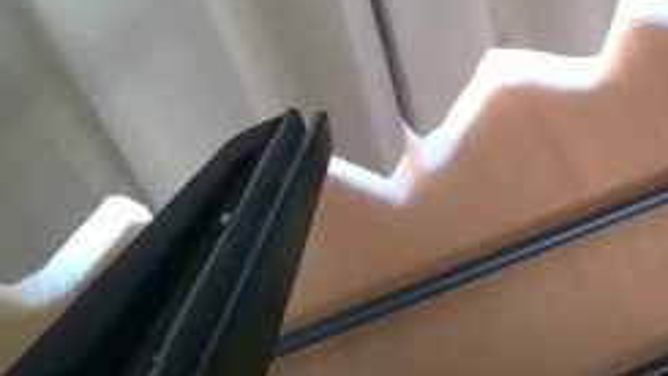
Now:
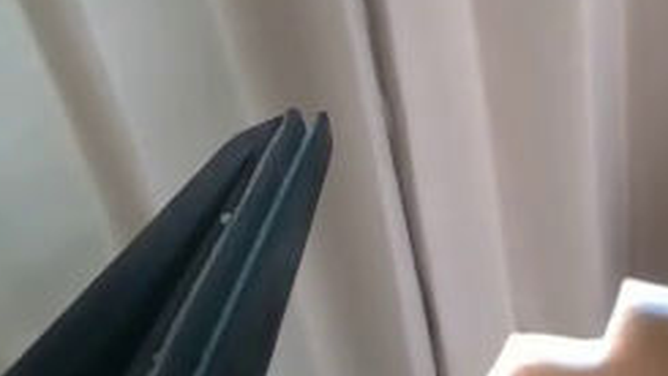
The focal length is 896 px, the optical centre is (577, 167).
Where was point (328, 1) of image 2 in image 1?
out of view
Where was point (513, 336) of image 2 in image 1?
[491, 52]
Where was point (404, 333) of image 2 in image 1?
[346, 39]
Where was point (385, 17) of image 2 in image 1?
out of view
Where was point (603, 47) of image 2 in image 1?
out of view
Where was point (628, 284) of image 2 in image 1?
out of view
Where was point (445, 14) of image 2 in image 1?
out of view
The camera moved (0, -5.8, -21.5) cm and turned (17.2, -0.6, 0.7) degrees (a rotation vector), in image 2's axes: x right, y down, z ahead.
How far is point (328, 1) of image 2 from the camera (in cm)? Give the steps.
Match in image 1: out of view, so can't triangulate
Depth by eye ~ 73.2 cm
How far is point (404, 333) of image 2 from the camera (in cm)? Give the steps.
Match in image 1: (346, 39)
Lens distortion: small
Corrected for the turn = (346, 39) rotated by (-17.2, 0.6, -0.7) degrees = (355, 313)
Parallax in x = 355 - 404 = -49 px
Pixels from centre = 355 - 577 = -222 px
Depth = (focal length * move right - pixels from centre * move ahead) / parallax = (896 * 0 - (-222) * (-21.5)) / (-49) = (0 - 4773) / (-49) = -4773 / (-49) = 97.4 cm
